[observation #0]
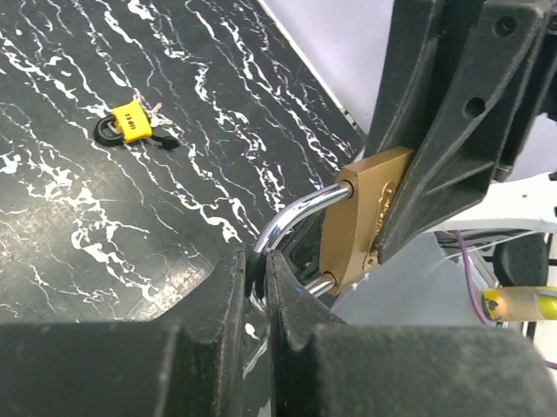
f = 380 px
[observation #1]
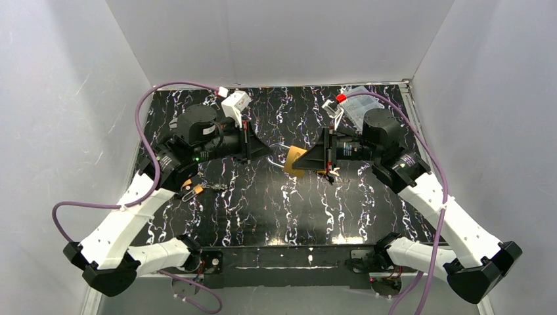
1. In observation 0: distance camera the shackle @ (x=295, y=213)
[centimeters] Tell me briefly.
That's 14.5 centimetres.
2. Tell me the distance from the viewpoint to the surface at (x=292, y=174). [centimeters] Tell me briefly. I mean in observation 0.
It's 64.9 centimetres away.
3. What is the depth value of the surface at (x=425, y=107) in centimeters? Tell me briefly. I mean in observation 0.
I'd estimate 20.1 centimetres.
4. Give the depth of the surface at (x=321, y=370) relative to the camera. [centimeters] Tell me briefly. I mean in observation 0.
That's 3.3 centimetres.
